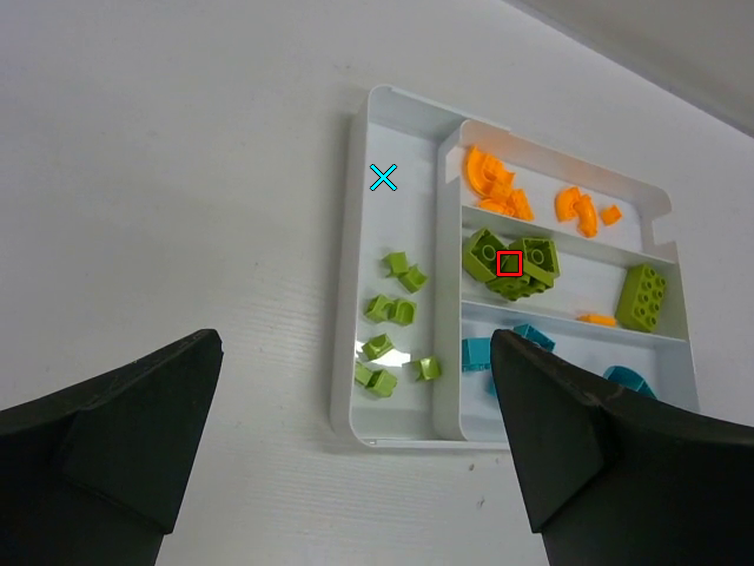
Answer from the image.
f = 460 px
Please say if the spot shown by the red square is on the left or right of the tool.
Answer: right
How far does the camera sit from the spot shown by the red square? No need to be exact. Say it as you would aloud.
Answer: fifteen inches
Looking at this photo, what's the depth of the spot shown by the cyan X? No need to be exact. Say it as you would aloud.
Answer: fifteen inches
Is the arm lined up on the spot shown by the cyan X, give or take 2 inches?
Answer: no
